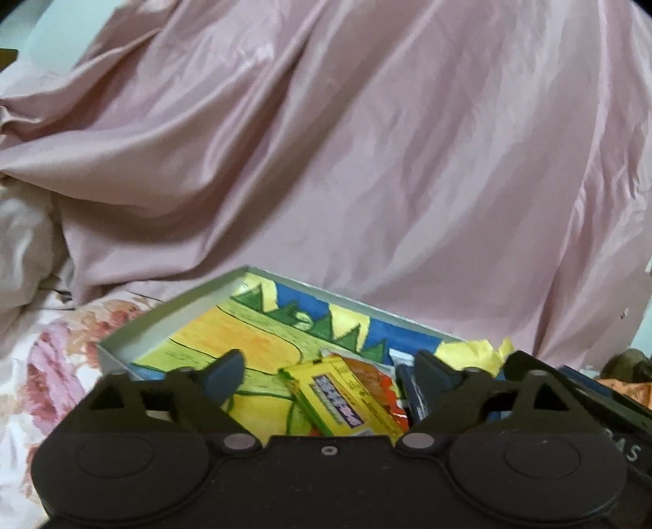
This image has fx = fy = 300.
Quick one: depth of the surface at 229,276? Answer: around 34.5 cm
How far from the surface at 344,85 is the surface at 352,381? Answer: around 36.9 cm
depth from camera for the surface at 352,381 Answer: around 22.0 cm
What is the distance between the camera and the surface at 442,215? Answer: around 39.1 cm
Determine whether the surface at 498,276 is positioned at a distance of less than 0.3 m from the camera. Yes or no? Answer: no
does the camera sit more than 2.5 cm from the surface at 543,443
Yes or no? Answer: yes
